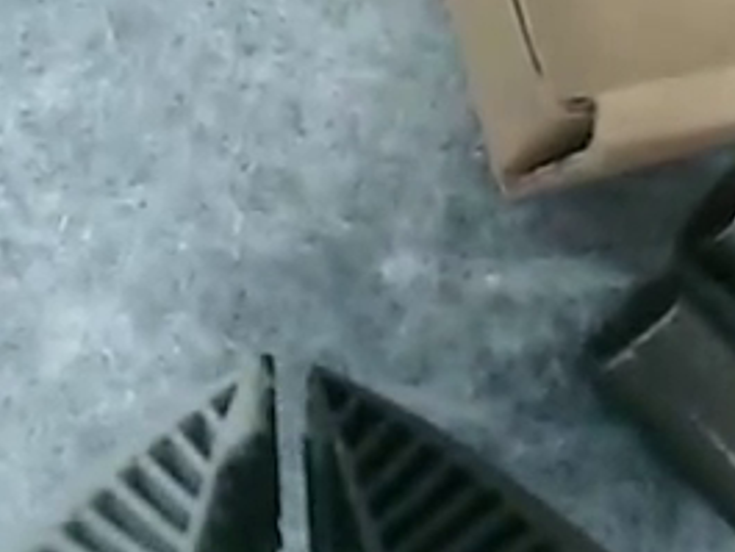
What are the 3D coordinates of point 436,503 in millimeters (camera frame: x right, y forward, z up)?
(6, 108, -20)

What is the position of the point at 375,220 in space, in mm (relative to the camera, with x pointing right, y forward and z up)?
(1, 160, 7)

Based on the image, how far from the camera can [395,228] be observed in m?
0.161

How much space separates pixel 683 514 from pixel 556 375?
0.95 inches

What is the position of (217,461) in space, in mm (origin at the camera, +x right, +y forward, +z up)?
(-13, 111, -16)

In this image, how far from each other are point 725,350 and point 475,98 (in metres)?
0.044

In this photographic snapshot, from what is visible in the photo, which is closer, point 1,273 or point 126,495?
point 126,495

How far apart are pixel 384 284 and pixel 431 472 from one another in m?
0.051

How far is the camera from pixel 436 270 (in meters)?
0.161

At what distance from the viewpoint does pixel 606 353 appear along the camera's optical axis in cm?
15.3

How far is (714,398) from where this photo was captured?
15.0 cm

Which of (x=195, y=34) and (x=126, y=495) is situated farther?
(x=195, y=34)

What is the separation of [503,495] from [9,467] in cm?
6.9

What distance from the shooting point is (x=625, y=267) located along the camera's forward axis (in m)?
0.163

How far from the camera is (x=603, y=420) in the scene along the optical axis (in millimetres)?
161

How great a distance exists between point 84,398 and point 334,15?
0.058 meters

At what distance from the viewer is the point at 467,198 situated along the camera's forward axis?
0.533 feet

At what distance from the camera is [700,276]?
16.2 cm

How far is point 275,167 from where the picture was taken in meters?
0.160

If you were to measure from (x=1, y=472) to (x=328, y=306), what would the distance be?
1.72 inches
